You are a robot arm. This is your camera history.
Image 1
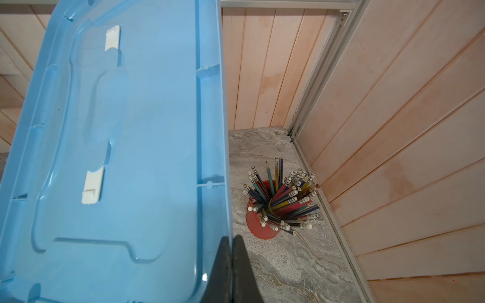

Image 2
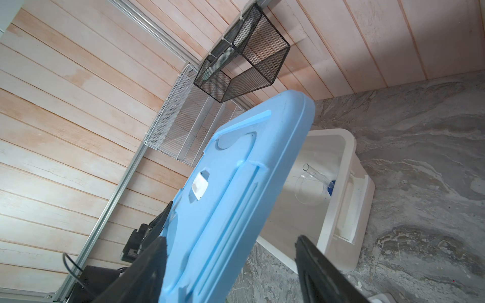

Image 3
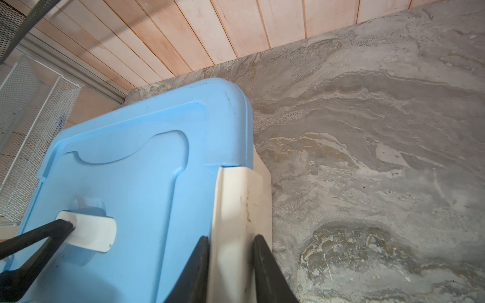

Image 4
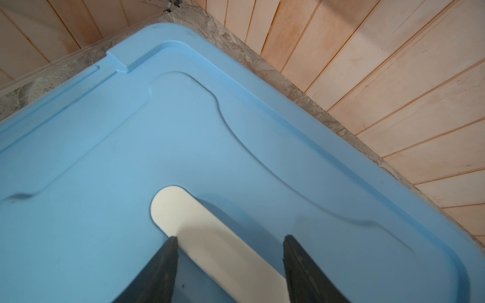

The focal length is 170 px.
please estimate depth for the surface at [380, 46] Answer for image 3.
Around 25.4 centimeters.
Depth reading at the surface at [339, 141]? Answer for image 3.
About 24.0 centimeters.
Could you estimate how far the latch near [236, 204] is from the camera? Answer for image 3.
Roughly 8.9 centimeters from the viewpoint.
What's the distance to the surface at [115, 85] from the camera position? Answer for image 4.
Approximately 12.9 centimeters.
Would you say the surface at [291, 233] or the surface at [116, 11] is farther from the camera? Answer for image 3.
Looks like the surface at [116, 11].
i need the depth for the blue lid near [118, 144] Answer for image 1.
It's 13.5 centimeters away.
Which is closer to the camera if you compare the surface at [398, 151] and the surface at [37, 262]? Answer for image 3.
The surface at [37, 262] sits closer.
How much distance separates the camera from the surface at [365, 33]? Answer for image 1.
It's 35.7 centimeters away.
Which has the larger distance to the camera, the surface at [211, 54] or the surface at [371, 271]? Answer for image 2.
The surface at [211, 54] is further.
